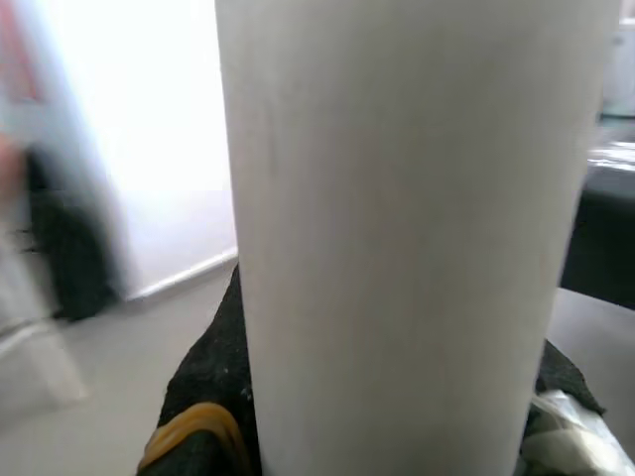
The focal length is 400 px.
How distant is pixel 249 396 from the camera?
0.202ft

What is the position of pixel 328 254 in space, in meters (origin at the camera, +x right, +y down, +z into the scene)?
(0.002, 0.003, 0.052)

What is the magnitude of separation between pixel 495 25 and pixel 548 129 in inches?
0.54

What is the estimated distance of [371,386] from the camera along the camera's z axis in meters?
0.06

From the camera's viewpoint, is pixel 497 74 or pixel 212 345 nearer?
pixel 497 74

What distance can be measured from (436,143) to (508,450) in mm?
51

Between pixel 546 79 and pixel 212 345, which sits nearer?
pixel 546 79

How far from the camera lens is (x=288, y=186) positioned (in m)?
0.05

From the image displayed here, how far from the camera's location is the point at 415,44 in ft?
0.14

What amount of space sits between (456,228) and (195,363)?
45 mm

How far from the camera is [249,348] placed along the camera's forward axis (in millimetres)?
62

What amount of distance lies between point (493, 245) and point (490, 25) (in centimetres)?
2.5

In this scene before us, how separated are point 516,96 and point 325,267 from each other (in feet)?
0.10

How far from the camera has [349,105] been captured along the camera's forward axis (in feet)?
0.15

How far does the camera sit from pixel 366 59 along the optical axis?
0.04 meters

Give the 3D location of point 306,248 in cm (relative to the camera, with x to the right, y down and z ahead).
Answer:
(-0.1, 0.2, 5.3)

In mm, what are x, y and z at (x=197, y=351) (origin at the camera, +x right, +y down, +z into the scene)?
(-19, 20, 65)

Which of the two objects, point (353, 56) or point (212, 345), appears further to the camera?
point (212, 345)

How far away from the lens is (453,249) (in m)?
0.05

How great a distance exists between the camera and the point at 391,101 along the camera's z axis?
1.78 inches

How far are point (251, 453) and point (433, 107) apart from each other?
0.186ft
